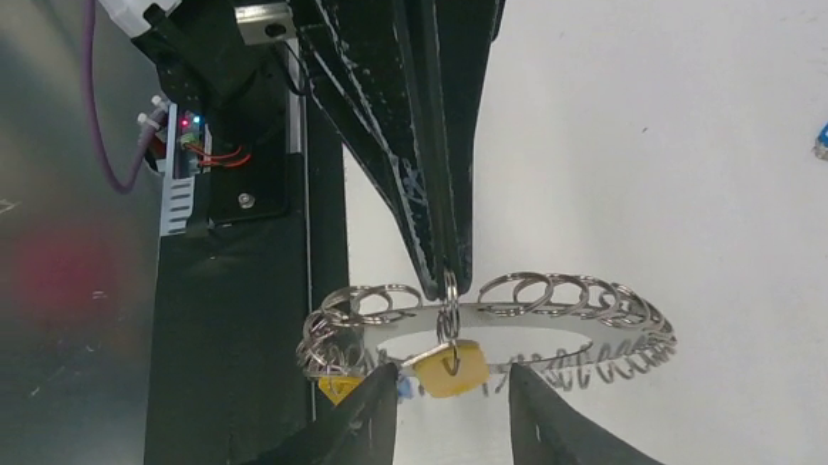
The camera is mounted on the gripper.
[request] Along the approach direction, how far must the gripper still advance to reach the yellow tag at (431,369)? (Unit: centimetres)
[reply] 1.3 cm
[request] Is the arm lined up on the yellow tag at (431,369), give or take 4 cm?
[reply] Yes
